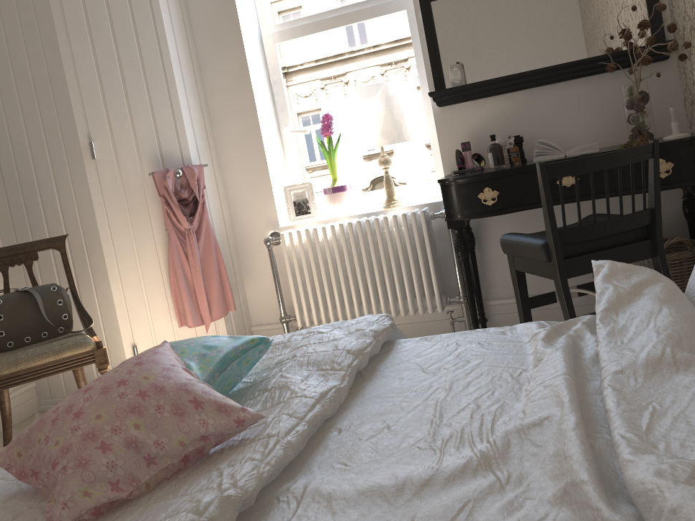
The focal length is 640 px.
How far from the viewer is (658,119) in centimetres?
286

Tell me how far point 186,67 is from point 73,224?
39.5 inches

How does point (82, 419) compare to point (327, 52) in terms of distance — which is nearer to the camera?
point (82, 419)

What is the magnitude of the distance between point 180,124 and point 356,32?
1.09 m

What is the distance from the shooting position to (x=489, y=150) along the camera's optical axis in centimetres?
292

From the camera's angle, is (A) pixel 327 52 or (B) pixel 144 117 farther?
(A) pixel 327 52

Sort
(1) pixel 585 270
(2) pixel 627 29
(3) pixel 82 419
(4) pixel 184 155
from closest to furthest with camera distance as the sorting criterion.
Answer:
(3) pixel 82 419 < (1) pixel 585 270 < (2) pixel 627 29 < (4) pixel 184 155

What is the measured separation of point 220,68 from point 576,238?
7.23 feet

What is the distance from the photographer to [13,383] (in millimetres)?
2502

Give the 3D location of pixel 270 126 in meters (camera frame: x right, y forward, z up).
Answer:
(-0.44, 3.57, 0.76)

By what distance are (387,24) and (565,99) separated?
1.05 metres

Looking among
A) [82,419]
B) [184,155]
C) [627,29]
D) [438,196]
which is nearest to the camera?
[82,419]

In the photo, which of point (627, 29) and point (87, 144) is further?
point (87, 144)

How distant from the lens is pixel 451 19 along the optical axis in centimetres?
302

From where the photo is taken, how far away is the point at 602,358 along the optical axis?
1193 millimetres

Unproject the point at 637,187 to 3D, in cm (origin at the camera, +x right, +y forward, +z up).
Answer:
(118, 257, 30)

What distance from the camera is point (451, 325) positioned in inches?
128

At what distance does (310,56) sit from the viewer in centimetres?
354

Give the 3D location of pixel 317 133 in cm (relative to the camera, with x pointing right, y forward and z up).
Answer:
(-17, 362, 73)

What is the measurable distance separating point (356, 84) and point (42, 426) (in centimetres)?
272

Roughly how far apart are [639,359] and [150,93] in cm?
276

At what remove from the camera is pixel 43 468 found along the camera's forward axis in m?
1.09

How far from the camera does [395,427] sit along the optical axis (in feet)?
3.93
